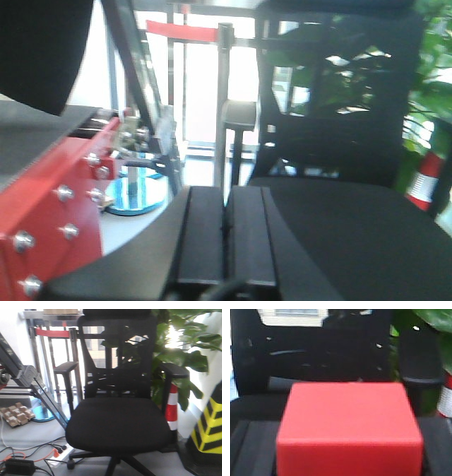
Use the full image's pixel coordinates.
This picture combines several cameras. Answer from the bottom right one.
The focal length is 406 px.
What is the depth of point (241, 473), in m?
0.083
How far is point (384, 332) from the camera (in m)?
1.076
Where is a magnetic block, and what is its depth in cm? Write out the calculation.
Location: (349, 465)
Opposite edges: (277, 464), (421, 464)
Span in pixels = 421 - 277 = 144 px
Physical span ≈ 3.0 cm
Distance = focal length × physical span / span in pixels = 406 × 3.0 / 144 = 8.5 cm
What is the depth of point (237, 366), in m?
1.149
